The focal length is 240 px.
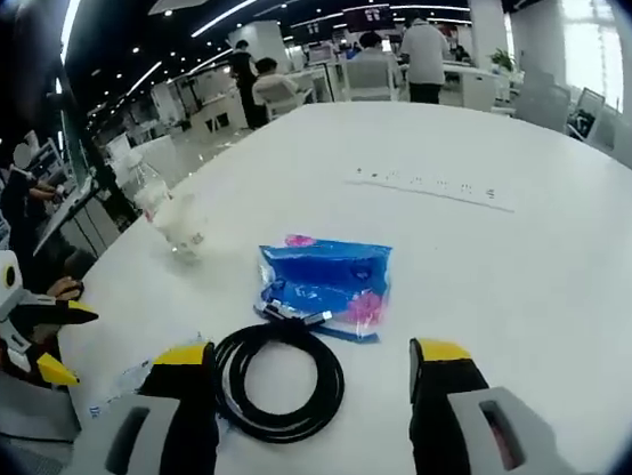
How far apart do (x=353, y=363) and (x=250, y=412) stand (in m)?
0.09

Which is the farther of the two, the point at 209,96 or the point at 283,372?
the point at 209,96

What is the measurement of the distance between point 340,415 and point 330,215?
9.71 inches

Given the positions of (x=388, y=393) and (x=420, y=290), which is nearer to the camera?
(x=388, y=393)

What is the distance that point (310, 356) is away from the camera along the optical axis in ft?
0.62

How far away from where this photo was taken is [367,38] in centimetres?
170.7

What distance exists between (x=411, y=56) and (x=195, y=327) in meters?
2.65

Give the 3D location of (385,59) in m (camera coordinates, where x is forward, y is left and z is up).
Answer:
(1.607, -0.601, 1.528)

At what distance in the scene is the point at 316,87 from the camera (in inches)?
117.01

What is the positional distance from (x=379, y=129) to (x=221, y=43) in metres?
5.54

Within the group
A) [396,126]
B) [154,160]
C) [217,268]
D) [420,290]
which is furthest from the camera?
[154,160]

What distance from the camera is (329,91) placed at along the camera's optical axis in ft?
10.13

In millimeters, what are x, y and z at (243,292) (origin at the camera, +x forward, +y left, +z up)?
(259, 81, -62)

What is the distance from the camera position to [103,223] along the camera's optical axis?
4.137 ft

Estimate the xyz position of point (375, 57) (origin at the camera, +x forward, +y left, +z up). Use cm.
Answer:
(164.9, -53.5, 158.3)

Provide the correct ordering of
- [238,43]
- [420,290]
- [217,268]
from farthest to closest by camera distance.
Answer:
[238,43], [217,268], [420,290]

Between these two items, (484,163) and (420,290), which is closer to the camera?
(420,290)

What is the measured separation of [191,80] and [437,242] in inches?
230.17

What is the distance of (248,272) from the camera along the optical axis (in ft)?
0.92

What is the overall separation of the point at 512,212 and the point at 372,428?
1.057 feet

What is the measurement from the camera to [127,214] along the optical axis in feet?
2.18

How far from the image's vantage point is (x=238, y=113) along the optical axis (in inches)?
148.79

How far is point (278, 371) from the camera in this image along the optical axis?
0.18 m
